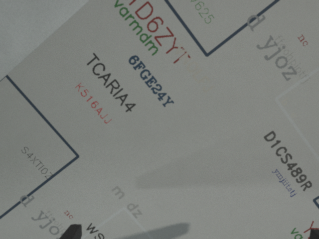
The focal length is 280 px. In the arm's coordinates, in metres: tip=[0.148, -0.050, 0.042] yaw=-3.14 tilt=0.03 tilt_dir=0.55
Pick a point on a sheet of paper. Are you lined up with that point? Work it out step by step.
Sheet of paper: at (166, 123)
Spot straight below the gripper: (189, 193)
Error right in the picture ≈ -0.013 m
Error up in the picture ≈ 0.036 m
Picture right, in the arm's axes = (cos(yaw), sin(yaw)) = (cos(-3.14), sin(-3.14)) = (-1.000, -0.002)
Picture up, in the arm's axes = (-sin(yaw), cos(yaw)) = (0.002, -1.000)
Move = error right × picture right + error up × picture up = -0.013 × (-1.000, -0.002) + 0.036 × (0.002, -1.000) = (0.013, -0.036) m
New position = tip + move = (0.148, -0.050) + (0.013, -0.036) = (0.161, -0.086) m
Distance to move = √(0.013² + (-0.036)²) = 0.038 m
Lined up (within 0.02 m)? 0.038 ≥ 0.02, so no
